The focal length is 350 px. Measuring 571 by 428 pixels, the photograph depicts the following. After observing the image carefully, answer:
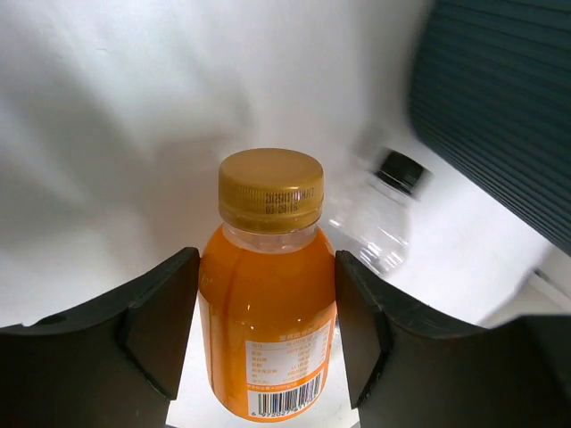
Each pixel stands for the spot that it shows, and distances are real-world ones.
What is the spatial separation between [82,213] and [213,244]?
0.07 meters

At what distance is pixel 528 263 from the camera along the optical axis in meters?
0.73

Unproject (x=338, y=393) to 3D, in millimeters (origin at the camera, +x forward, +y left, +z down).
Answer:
(562, -97, 285)

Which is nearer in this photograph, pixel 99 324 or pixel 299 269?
pixel 99 324

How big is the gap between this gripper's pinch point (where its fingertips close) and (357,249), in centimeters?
8.0

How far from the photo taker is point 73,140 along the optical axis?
0.13 metres

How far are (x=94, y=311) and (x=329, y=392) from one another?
52.7cm

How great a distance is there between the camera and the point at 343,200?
0.736ft

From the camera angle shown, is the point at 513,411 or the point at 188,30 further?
the point at 188,30

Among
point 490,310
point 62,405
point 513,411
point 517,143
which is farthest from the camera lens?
point 490,310

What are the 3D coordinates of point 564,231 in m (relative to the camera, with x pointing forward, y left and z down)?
(0.160, -0.132, 0.006)

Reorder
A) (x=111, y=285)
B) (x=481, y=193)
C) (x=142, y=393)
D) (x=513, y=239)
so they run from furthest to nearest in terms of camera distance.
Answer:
(x=513, y=239)
(x=481, y=193)
(x=111, y=285)
(x=142, y=393)

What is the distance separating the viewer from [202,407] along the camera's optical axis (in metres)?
0.34

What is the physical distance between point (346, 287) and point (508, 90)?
116 millimetres

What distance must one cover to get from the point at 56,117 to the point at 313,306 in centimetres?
11.5

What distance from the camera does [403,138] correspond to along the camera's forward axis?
0.787 ft

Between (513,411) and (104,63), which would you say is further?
(104,63)

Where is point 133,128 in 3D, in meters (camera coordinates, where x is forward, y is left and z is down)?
(0.142, 0.059, -0.036)

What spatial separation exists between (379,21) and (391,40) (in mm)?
14

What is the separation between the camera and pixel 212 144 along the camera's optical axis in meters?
0.17

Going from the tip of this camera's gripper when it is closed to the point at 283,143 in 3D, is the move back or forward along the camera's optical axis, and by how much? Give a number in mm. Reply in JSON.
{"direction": "forward", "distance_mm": 38}

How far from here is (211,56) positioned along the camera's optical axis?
0.461ft

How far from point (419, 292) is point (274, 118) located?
1.234 feet

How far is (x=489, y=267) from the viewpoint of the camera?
577 mm

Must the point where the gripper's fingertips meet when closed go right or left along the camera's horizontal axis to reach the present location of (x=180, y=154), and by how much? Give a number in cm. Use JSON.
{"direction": "left", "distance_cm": 4.0}

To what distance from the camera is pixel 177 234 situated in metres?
0.19

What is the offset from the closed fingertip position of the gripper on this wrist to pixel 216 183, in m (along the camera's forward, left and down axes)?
(0.032, 0.027, -0.034)
